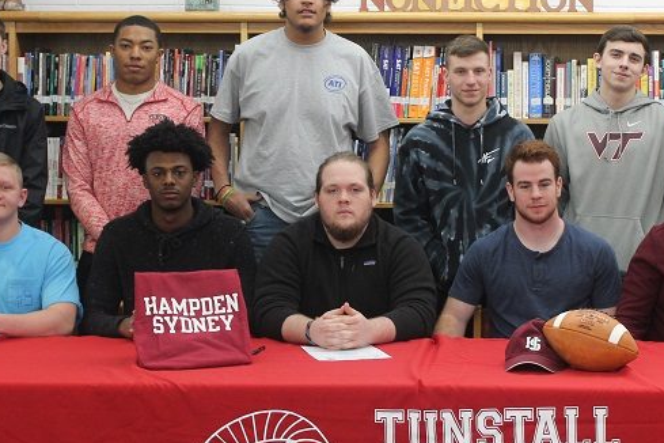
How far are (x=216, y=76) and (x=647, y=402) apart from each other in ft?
10.8

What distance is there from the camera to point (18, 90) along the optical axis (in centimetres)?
432

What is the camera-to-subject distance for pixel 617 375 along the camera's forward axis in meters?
2.51

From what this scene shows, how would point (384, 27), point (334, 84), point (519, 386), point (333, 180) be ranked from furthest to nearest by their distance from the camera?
point (384, 27)
point (334, 84)
point (333, 180)
point (519, 386)

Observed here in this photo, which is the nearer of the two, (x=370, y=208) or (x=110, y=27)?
(x=370, y=208)

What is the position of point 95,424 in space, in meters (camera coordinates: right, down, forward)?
(-0.51, 0.44, 2.50)

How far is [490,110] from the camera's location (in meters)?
3.92

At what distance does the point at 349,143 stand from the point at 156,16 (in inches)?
56.5

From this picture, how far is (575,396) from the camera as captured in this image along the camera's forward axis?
2399mm

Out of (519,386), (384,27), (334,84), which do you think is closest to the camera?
(519,386)

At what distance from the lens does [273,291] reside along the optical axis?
10.7 feet

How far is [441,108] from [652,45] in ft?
5.56

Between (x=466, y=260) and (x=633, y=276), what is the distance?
523 millimetres

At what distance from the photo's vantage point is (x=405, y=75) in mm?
5147

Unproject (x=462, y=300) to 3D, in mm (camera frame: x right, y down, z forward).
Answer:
(408, 249, 3454)

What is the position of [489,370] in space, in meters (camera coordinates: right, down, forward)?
(0.37, 0.35, 2.58)

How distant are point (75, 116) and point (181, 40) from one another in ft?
3.93

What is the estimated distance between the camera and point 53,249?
3.40m

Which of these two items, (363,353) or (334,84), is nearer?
(363,353)

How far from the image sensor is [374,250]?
11.0 feet

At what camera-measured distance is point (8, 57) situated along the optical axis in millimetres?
5273

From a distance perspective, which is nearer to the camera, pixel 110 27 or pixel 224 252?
pixel 224 252

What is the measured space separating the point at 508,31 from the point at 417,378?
9.58 feet
